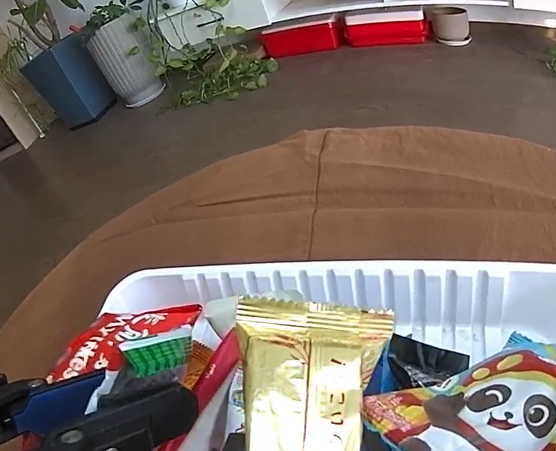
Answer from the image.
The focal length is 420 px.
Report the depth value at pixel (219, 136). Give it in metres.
Approx. 1.60 meters.

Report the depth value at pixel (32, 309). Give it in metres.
Approx. 0.34 meters.

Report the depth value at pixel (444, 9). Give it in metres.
Approx. 1.66 meters.

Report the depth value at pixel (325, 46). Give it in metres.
Approx. 1.91 meters.

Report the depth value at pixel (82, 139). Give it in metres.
Approx. 2.25 meters.

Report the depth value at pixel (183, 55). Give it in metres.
Approx. 2.01 meters.

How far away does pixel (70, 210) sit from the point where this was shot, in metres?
Approx. 1.66 meters.

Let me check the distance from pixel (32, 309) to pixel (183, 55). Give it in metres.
Approx. 1.94 meters.

